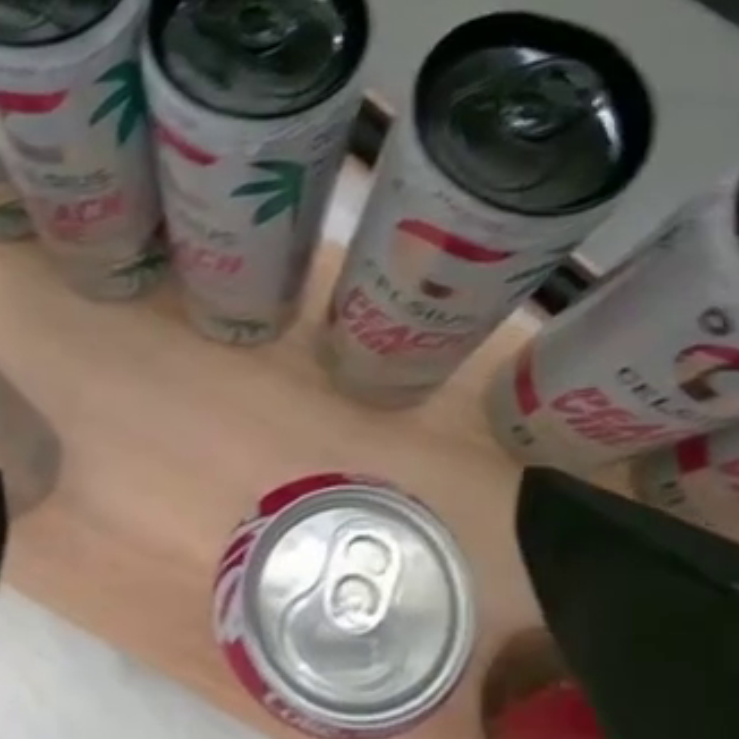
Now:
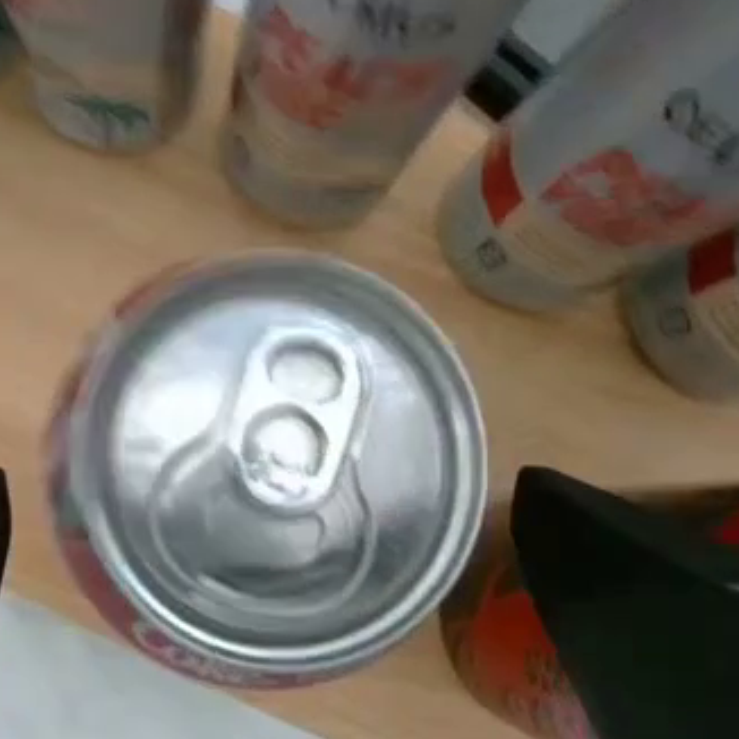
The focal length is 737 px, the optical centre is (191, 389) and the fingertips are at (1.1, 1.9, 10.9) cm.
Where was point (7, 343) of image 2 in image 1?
[160, 485]
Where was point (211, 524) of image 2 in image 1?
[313, 639]
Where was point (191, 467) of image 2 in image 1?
[301, 606]
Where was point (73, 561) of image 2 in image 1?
[231, 657]
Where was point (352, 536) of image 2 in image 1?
[394, 646]
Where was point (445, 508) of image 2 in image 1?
[452, 627]
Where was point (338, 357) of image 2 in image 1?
[387, 547]
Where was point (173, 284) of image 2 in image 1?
[296, 503]
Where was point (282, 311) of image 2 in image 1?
[356, 519]
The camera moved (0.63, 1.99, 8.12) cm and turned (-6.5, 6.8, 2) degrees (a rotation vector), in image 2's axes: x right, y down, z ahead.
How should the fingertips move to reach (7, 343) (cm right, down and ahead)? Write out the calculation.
Same point in image 1: (160, 485)
Lens distortion: small
Corrected for the turn = (160, 485) rotated by (6.5, -6.8, -2) degrees = (74, 404)
Shift in x = 74 - 7 = 67 px
Pixels from centre = 74 - 191 = -117 px
Depth = (focal length × move right - pixels from centre × move ahead) / shift = (737 × 0.63 - (-117) × 8.12) / 67 = (464.31 - (-950.04)) / 67 = 1414.35 / 67 = 21.1 cm
Right of the camera = (x - centre x) × depth / focal length = (7 - 191) × 21.1 / 737 = -5.3 cm
Down from the camera = (y - centre y) × depth / focal length = (343 - 389) × 21.1 / 737 = -1.3 cm
From the fingertips = (right, down, depth) - fingertips = (-5.3, -1.3, 21.1) - (1.1, 1.9, 10.9) = (-6.4, -3.2, 10.2) cm
If I closed now, would that point be between the fingertips? no
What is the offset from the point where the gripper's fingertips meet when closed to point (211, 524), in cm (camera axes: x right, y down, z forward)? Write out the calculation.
Same point in image 1: (313, 639)
Lens distortion: small, but there's too little parallax to triangulate reliably
Depth ≈ 9.1 cm
Right of the camera = (x - centre x) × depth / focal length = (211 - 191) × 9.1 / 737 = 0.2 cm
Down from the camera = (y - centre y) × depth / focal length = (524 - 389) × 9.1 / 737 = 1.7 cm
From the fingertips = (right, down, depth) - fingertips = (0.2, 1.7, 9.1) - (1.1, 1.9, 10.9) = (-0.9, -0.2, -1.8) cm
If I closed now, would that point be between the fingertips? yes
